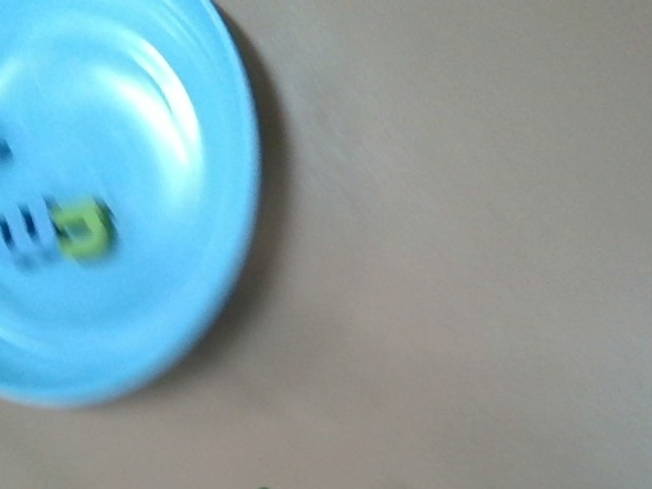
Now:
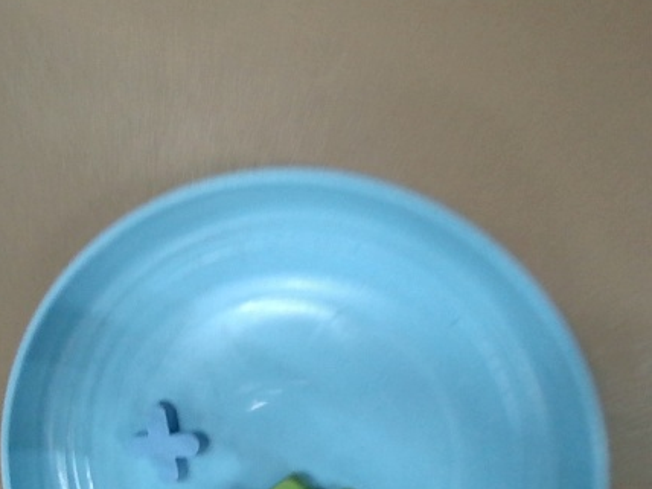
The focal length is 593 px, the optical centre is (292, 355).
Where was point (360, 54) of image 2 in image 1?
out of view
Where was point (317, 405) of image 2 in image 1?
[88, 130]
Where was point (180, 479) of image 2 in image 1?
out of view
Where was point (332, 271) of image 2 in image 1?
[105, 13]
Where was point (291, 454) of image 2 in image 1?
[65, 169]
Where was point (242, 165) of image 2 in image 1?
out of view
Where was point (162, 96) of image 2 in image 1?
out of view
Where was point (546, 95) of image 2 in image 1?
out of view
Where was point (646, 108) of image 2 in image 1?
out of view
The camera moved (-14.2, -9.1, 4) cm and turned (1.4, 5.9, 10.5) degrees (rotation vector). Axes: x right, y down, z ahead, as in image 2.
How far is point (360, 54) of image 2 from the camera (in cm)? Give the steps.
In image 1: out of view, so can't triangulate
Depth by eye ≈ 19.5 cm
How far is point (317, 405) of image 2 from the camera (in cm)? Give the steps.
In image 1: (88, 130)
Lens distortion: small
Corrected for the turn = (88, 130) rotated by (-1.4, -5.9, -10.5) degrees = (-19, 185)
Parallax in x = -19 - 317 = -336 px
Pixels from centre = -19 - 292 = -311 px
Depth = (focal length × move right - pixels from centre × move ahead) / parallax = (593 × (-14.2) - (-311) × 4) / (-336) = (-8420.6 - (-1244)) / (-336) = -7176.6 / (-336) = 21.4 cm
